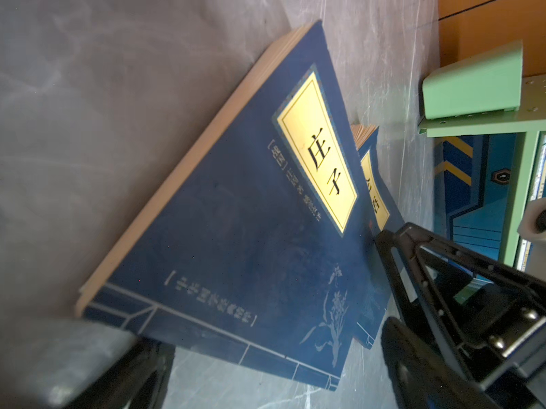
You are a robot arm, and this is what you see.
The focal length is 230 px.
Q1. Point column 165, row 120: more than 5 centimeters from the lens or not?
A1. yes

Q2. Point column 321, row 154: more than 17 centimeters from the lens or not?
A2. no

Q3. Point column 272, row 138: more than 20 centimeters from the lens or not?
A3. no

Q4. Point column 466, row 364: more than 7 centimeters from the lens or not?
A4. yes

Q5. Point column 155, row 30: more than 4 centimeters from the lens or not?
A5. yes

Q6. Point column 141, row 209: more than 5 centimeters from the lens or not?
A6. yes

